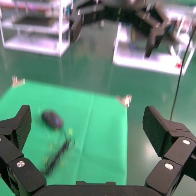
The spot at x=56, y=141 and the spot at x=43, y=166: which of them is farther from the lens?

the spot at x=56, y=141

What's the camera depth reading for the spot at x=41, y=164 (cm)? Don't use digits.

fifty-five centimetres

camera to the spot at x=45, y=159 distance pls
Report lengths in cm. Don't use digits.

fifty-six centimetres

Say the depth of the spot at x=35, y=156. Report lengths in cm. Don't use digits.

fifty-six centimetres

